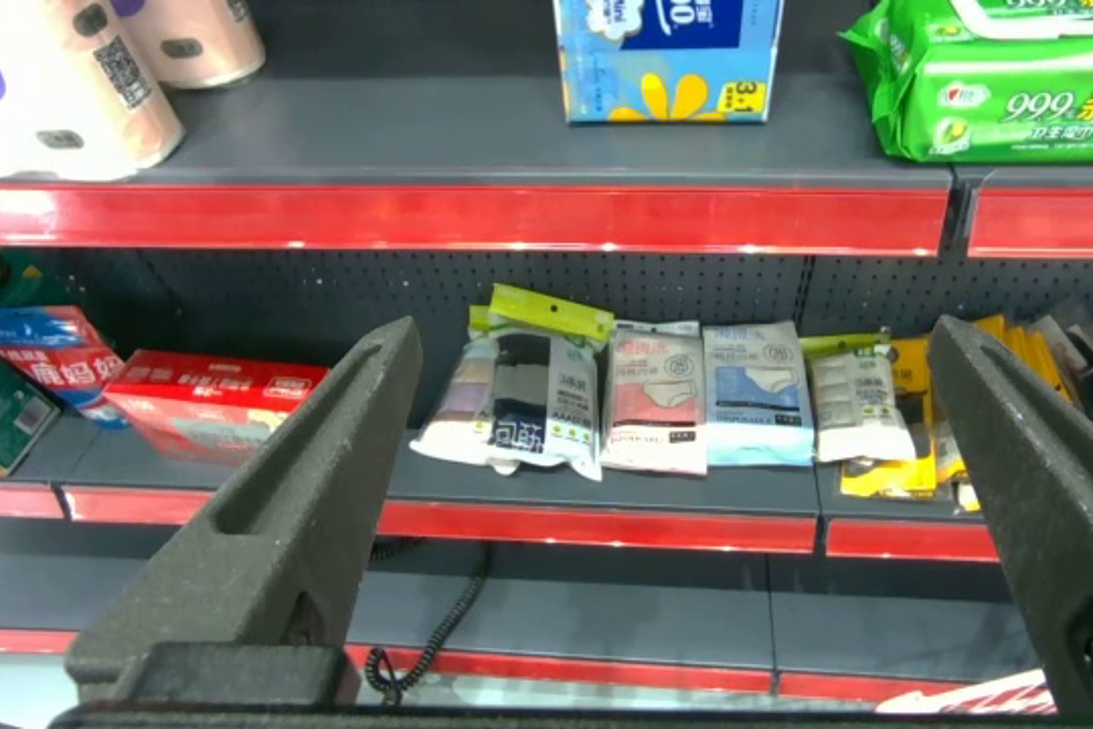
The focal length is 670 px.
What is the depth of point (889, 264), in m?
0.813
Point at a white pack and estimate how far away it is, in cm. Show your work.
Pixel: (654, 403)
Endpoints: (607, 396), (702, 399)
Apparent size = √((702 - 607)² + (399 - 396)²) = 95 px
True size ≈ 11.1 cm
Depth = focal length × true size / apparent size = 670 × 11.1 / 95 = 78.3 cm
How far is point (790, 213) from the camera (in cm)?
40.1
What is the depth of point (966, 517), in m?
0.715
